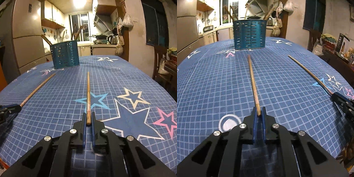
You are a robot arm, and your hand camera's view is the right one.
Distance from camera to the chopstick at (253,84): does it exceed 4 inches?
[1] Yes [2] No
1
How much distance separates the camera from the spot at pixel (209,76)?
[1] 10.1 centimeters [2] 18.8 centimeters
2
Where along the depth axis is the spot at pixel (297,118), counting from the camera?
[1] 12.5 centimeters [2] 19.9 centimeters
1
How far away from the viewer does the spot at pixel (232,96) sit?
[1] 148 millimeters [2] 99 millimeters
1
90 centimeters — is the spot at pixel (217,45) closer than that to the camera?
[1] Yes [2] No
1
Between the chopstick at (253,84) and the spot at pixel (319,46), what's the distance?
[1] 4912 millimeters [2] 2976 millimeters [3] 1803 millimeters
3
